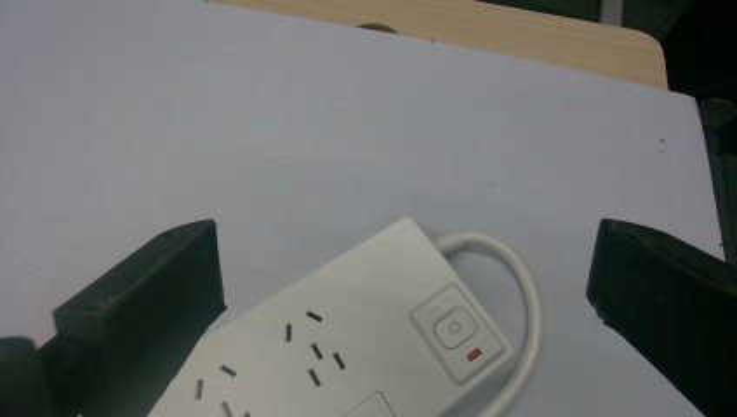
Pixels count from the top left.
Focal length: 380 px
The distance between the lens and the spot at pixel (374, 225) is 22.6 cm.
The image puts the spot at pixel (595, 33) at a depth of 33.2 cm.
Going straight from the spot at pixel (66, 244) to the spot at pixel (197, 183) covers 8.1 cm.
The depth of the spot at pixel (320, 264) is 21.4 cm.
The real-world distance between the spot at pixel (449, 245) and the spot at pixel (320, 264) is approximately 7.3 cm.
